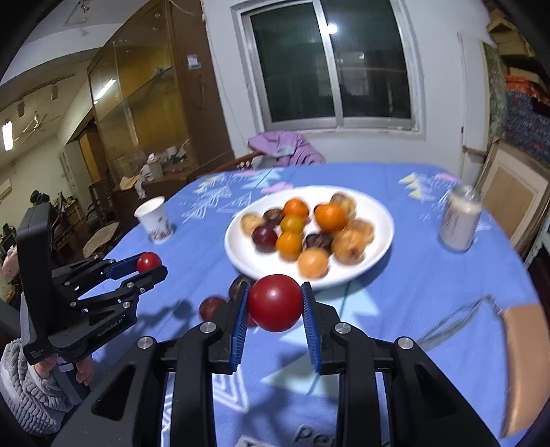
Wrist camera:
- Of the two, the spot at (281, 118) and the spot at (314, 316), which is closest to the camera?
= spot at (314, 316)
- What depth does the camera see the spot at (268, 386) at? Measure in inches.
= 6.5
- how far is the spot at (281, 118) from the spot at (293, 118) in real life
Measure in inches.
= 3.7
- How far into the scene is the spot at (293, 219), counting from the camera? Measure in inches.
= 12.6
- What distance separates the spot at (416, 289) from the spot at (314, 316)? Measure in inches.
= 8.2
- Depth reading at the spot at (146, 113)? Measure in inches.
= 44.0
